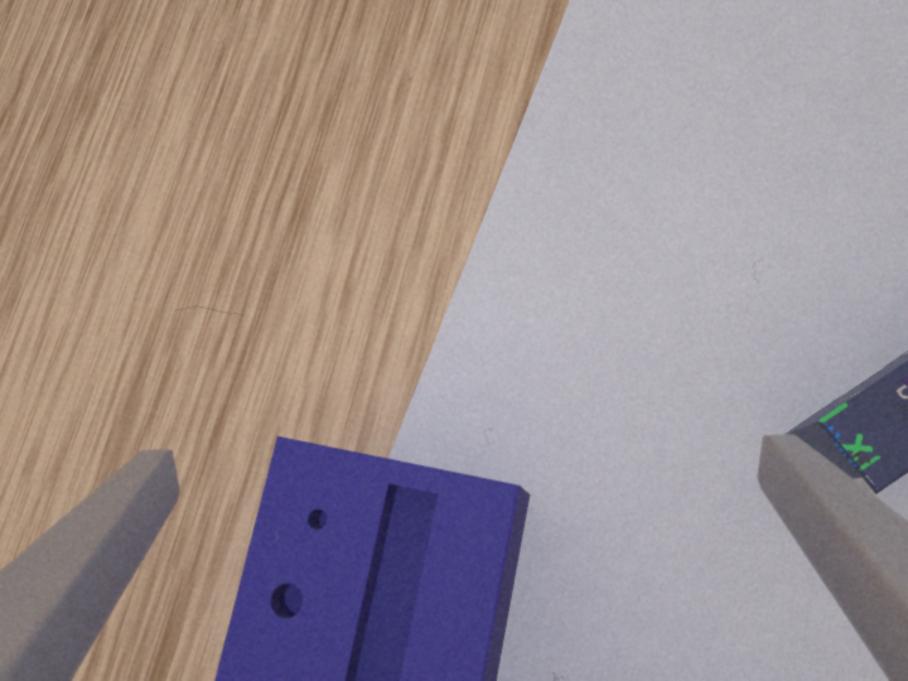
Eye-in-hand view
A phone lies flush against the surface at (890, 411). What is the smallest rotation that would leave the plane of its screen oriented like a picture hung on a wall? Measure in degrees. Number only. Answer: 90
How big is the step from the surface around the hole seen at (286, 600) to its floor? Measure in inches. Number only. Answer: 0.3
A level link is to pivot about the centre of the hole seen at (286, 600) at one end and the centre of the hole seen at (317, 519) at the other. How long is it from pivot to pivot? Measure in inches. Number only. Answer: 0.7
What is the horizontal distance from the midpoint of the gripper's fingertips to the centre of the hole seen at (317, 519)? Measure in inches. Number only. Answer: 1.5
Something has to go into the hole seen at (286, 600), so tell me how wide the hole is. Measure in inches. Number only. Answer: 0.3
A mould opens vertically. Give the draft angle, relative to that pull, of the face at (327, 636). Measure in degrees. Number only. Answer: 90
